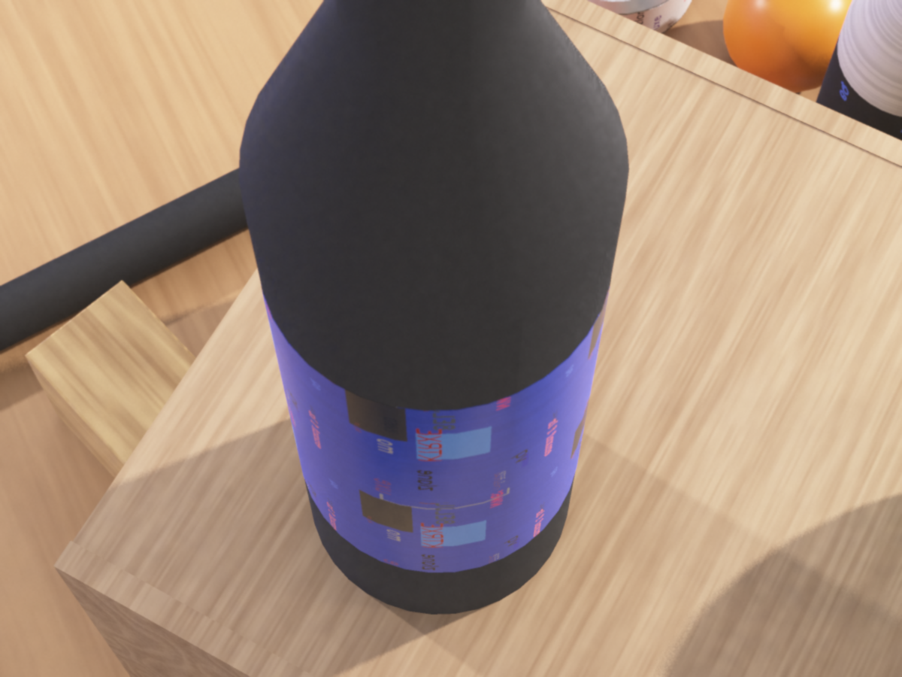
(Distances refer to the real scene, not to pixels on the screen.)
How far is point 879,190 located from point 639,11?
26.0cm

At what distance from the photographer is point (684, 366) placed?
20.41 inches

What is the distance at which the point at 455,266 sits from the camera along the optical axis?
307 millimetres

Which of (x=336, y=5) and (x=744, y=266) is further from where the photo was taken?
(x=744, y=266)

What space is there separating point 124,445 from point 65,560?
165mm

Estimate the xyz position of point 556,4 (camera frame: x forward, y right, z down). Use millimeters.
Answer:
(574, 35, -112)

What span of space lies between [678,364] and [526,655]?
0.332 ft

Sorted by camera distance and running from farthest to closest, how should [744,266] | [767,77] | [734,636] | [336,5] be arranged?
[767,77], [744,266], [734,636], [336,5]

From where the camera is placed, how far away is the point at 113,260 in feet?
2.401

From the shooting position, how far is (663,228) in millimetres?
539

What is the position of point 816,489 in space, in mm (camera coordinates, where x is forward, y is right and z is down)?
(502, 107, 44)

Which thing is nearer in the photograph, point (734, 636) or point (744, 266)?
point (734, 636)

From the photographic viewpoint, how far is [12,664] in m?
0.682

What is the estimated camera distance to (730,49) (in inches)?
30.54

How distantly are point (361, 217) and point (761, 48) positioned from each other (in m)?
0.491

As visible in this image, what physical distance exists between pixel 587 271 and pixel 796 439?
20.4 centimetres

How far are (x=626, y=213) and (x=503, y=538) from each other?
0.475 feet

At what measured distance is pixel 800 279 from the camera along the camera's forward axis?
531 millimetres

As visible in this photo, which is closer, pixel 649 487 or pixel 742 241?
pixel 649 487

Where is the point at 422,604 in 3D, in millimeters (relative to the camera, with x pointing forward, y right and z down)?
(478, -8, 74)

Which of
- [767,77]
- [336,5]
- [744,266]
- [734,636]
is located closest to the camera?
[336,5]

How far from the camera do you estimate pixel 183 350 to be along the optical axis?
2.206 feet

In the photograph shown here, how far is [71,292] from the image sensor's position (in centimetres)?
72.8
